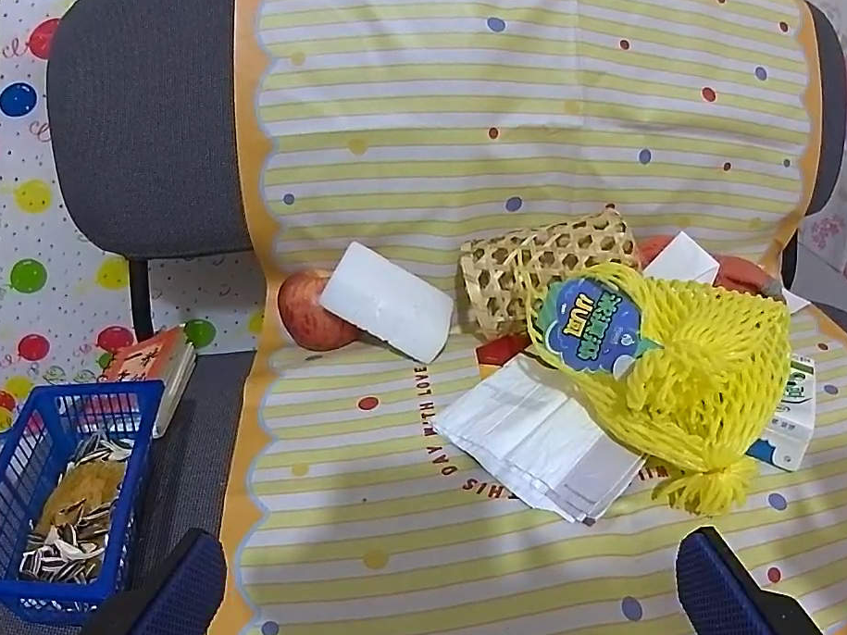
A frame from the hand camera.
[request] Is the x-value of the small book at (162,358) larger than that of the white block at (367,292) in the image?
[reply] no
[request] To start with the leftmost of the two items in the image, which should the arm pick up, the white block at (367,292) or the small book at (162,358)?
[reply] the small book
